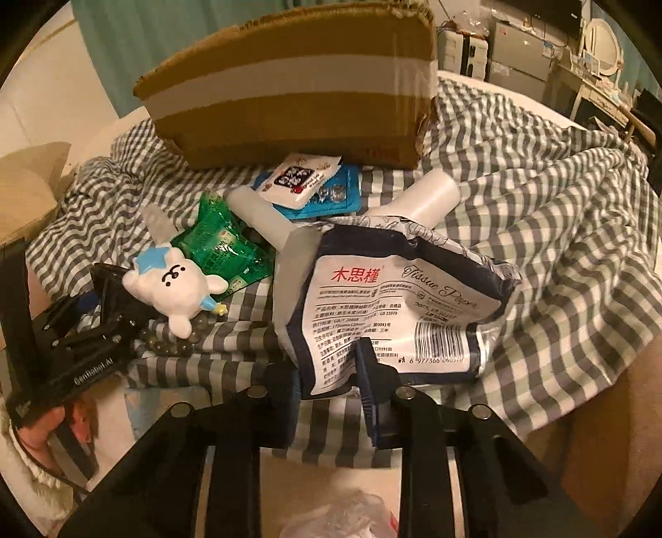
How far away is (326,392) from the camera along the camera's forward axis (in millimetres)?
107

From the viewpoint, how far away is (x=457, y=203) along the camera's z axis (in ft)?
0.528

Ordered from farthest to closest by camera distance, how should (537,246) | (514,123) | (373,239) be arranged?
(514,123)
(537,246)
(373,239)

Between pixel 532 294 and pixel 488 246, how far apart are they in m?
0.050

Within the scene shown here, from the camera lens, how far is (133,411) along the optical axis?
0.387ft

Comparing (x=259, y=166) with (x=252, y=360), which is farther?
(x=259, y=166)

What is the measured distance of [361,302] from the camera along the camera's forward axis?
101mm

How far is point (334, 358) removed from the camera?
0.104 meters

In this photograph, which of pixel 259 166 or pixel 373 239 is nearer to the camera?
pixel 373 239

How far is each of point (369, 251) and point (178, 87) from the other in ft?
0.734

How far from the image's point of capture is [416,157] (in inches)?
7.67

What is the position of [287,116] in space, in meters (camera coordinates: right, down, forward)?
(-0.035, -0.129, 0.173)

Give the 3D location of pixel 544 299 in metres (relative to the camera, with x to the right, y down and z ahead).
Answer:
(0.154, 0.016, 0.135)

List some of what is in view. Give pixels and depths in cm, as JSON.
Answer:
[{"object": "bear toy", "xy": [173, 285], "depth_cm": 14.0}, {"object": "blue pack", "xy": [331, 198], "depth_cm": 18.2}, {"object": "white sachet", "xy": [301, 177], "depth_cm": 19.5}, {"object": "green packet", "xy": [219, 248], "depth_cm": 17.5}, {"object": "tissue paper pack", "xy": [396, 301], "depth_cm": 10.8}]

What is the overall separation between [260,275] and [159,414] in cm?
12.6

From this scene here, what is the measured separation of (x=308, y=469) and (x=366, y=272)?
0.123 meters

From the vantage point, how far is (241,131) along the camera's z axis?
7.56 inches

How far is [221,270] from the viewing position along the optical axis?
177 millimetres
